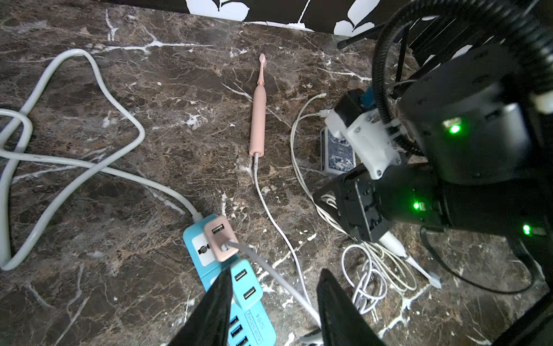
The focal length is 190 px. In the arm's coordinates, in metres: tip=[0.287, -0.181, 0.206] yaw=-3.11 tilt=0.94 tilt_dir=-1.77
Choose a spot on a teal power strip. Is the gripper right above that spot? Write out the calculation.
Teal power strip: pixel (254, 299)
Going straight down, the gripper lands at: (236, 270)
Error right in the picture ~ 0.019 m
Error up in the picture ~ -0.025 m
Picture right, in the arm's axes = (cos(yaw), sin(yaw)) = (cos(-3.11), sin(-3.11)) = (-1.000, -0.032)
Picture up, in the arm's axes = (-sin(yaw), cos(yaw)) = (0.032, -1.000)
Move = error right * picture right + error up * picture up = 0.019 * (-1.000, -0.032) + (-0.025) * (0.032, -1.000) = (-0.020, 0.024) m
New position = tip + move = (0.287, -0.181) + (-0.020, 0.024) = (0.267, -0.157) m
Length of the move = sqrt((-0.020)**2 + 0.024**2) = 0.031 m
Lined up (within 0.02 m)? 0.031 >= 0.02, so no
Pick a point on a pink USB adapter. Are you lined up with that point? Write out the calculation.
Pink USB adapter: pixel (219, 239)
Going straight down, the gripper lands at: (236, 270)
Error right in the picture ~ -0.019 m
Error up in the picture ~ 0.027 m
Picture right, in the arm's axes = (cos(yaw), sin(yaw)) = (cos(-3.11), sin(-3.11)) = (-1.000, -0.032)
Picture up, in the arm's axes = (-sin(yaw), cos(yaw)) = (0.032, -1.000)
Move = error right * picture right + error up * picture up = -0.019 * (-1.000, -0.032) + 0.027 * (0.032, -1.000) = (0.020, -0.026) m
New position = tip + move = (0.287, -0.181) + (0.020, -0.026) = (0.307, -0.207) m
Length of the move = sqrt(0.020**2 + (-0.026)**2) = 0.033 m
Lined up (within 0.02 m)? 0.033 >= 0.02, so no
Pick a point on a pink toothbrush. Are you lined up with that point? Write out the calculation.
Pink toothbrush: pixel (258, 126)
Going straight down, the gripper lands at: (236, 270)
Error right in the picture ~ 0.029 m
Error up in the picture ~ 0.206 m
Picture right, in the arm's axes = (cos(yaw), sin(yaw)) = (cos(-3.11), sin(-3.11)) = (-1.000, -0.032)
Picture up, in the arm's axes = (-sin(yaw), cos(yaw)) = (0.032, -1.000)
Move = error right * picture right + error up * picture up = 0.029 * (-1.000, -0.032) + 0.206 * (0.032, -1.000) = (-0.022, -0.207) m
New position = tip + move = (0.287, -0.181) + (-0.022, -0.207) = (0.265, -0.388) m
Length of the move = sqrt((-0.022)**2 + (-0.207)**2) = 0.208 m
Lined up (within 0.02 m)? 0.208 >= 0.02, so no
